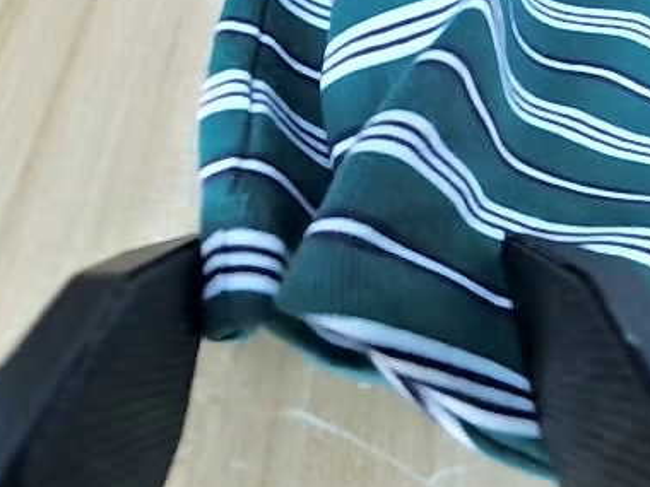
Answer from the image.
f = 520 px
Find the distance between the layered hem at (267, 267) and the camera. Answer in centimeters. 8.9
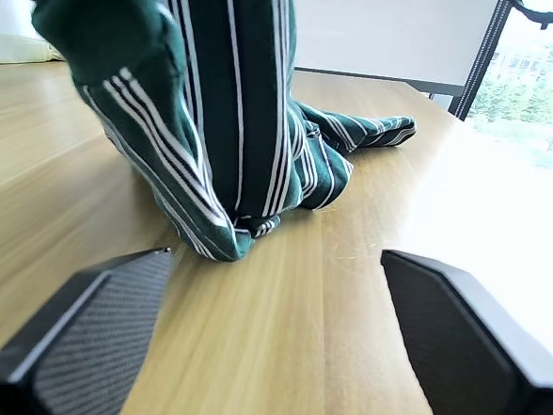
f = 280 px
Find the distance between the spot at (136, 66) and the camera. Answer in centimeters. 8.0
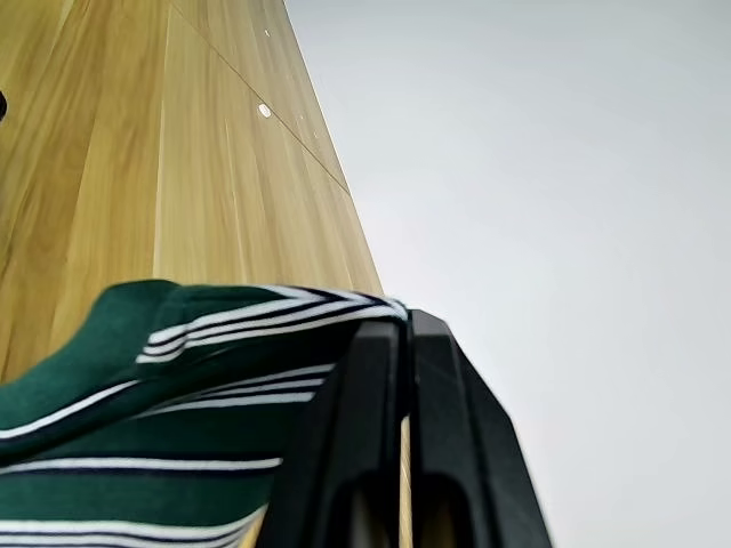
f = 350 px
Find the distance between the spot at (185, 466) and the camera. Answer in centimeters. 13.2
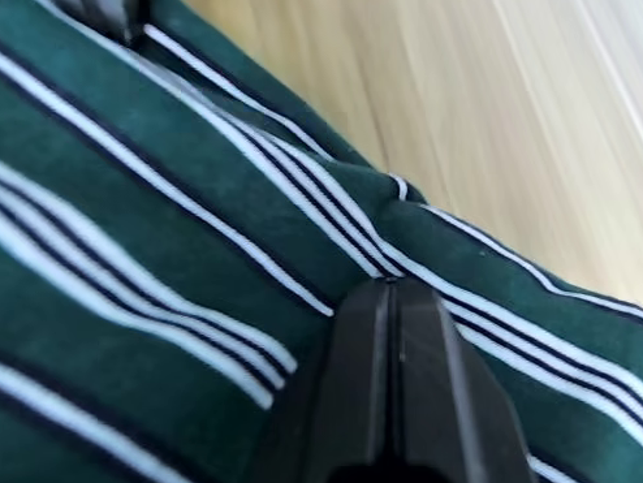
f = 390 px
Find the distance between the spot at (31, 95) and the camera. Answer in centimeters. 9.6
